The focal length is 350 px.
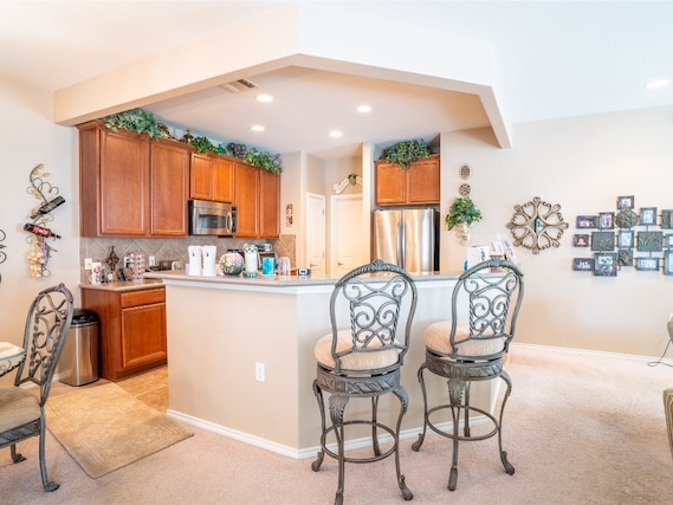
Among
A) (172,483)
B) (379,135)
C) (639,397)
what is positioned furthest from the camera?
(379,135)

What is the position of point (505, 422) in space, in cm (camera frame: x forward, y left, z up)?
(258, -125, -125)

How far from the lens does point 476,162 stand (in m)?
4.48

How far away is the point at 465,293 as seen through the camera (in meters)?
2.52

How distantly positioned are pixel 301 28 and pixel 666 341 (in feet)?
15.5

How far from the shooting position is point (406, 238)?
15.4ft

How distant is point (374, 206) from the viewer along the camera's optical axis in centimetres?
520

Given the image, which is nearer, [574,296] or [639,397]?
[639,397]

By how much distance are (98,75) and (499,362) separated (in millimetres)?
3852

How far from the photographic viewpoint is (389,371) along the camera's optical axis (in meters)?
1.80

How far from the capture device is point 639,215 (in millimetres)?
3838

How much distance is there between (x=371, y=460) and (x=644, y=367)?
3.62m

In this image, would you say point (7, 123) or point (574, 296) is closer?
point (7, 123)

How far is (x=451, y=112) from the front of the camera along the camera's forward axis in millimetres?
3840

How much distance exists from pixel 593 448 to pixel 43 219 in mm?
4844

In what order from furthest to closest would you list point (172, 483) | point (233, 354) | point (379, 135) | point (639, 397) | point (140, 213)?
point (379, 135)
point (140, 213)
point (639, 397)
point (233, 354)
point (172, 483)

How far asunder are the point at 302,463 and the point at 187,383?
41.5 inches

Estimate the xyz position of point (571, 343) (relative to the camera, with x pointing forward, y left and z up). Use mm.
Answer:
(4153, -2820, -1086)

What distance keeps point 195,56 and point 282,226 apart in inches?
134

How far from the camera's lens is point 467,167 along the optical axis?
14.8 feet

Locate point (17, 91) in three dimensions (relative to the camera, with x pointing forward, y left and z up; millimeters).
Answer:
(3290, 2882, 1457)

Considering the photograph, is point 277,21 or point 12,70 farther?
point 12,70

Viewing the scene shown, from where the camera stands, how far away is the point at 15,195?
3271 mm
